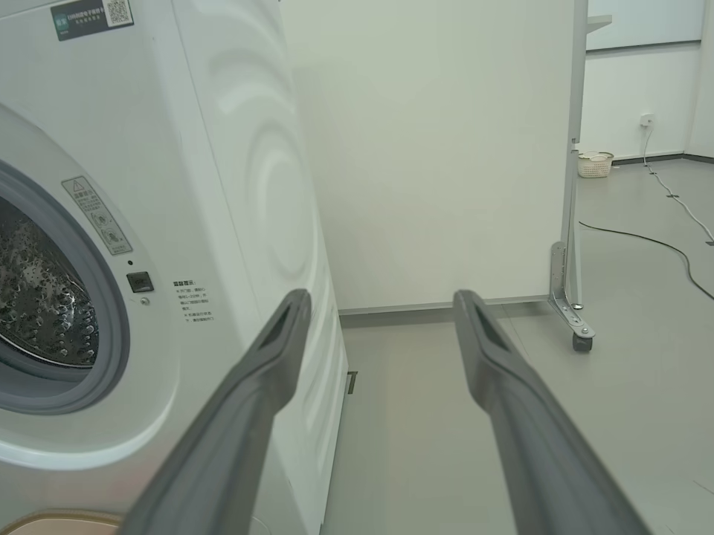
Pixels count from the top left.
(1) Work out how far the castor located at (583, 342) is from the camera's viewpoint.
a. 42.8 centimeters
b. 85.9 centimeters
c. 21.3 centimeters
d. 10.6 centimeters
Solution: b
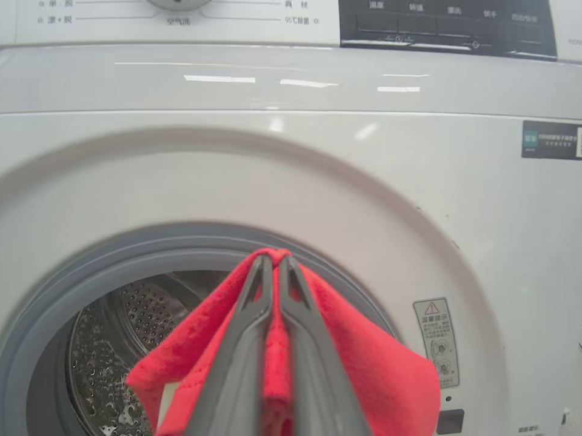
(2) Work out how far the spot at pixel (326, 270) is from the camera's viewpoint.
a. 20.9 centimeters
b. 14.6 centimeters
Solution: a
